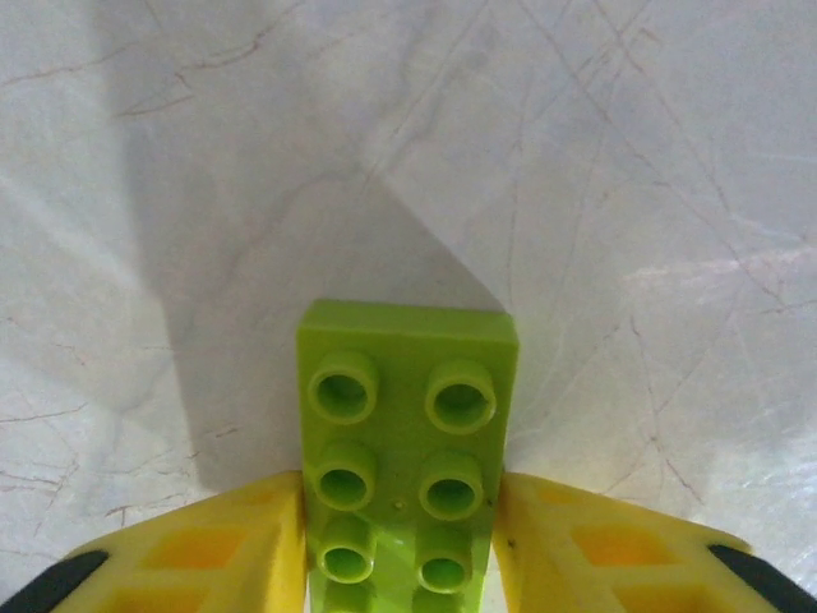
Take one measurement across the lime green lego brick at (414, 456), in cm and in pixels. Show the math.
Physical span ~ 3.1 cm
Endpoints: (304, 456), (502, 456)
Span in the image = 502 - 304 = 198 px
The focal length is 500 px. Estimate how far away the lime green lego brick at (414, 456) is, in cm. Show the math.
Depth = focal length * physical span / span in the image = 500 * 3.1 / 198 = 7.8 cm
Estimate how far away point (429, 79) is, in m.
0.065
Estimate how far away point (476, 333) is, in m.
0.070
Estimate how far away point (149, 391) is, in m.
0.088
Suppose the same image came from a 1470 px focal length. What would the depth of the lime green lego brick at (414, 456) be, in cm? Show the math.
Depth = focal length * physical span / span in the image = 1470 * 3.1 / 198 = 23.0 cm
